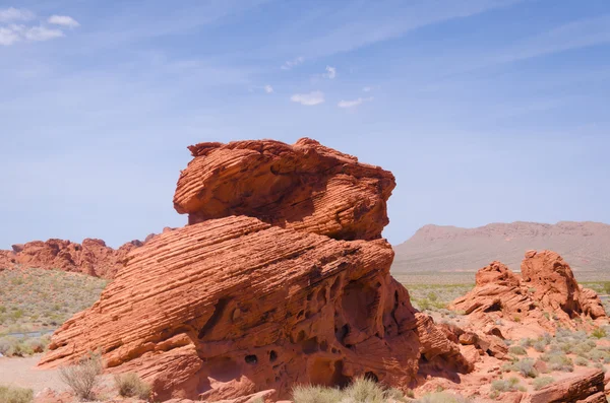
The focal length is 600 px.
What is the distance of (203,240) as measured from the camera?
14609mm

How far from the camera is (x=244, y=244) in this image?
14.8 m

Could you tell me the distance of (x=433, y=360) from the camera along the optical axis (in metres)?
19.6

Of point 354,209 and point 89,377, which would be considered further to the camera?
point 354,209

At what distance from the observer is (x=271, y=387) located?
1429cm

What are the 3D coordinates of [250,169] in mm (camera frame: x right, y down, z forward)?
(-1503, -899, 16688)

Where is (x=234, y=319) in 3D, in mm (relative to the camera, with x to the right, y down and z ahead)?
(-1650, 2753, 14102)

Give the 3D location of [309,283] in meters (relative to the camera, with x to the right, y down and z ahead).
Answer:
(0.12, 2.09, 15.34)

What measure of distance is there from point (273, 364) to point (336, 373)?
2.39 m

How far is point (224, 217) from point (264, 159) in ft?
6.85

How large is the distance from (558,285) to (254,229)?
2332 centimetres

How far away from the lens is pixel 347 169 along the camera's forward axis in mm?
18344

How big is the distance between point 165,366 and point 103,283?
43.6m

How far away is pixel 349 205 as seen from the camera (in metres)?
17.8

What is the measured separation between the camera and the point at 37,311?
37688mm

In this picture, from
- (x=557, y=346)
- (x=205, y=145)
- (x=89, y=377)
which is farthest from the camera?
(x=557, y=346)

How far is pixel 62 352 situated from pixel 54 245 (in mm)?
53361

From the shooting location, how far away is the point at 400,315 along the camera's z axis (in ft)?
63.5

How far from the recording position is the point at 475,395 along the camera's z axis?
18312mm

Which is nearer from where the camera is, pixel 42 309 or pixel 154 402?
pixel 154 402

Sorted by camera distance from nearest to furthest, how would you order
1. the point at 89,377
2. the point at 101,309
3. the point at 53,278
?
the point at 89,377
the point at 101,309
the point at 53,278

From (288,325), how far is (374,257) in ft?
12.5

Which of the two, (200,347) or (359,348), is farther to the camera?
(359,348)
